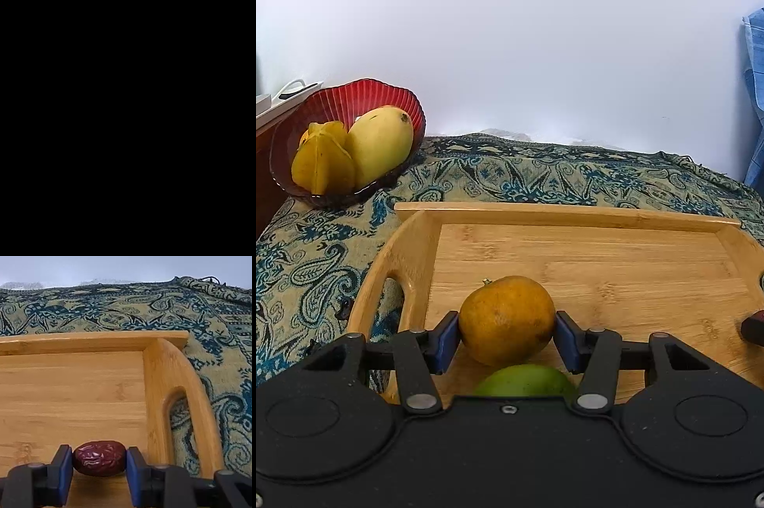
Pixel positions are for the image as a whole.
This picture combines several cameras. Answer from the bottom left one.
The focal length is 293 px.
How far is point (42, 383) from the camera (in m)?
0.250
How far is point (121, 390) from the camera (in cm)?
23.6
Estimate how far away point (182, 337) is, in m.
0.263
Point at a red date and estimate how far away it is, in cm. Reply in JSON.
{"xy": [100, 458], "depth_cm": 13.4}
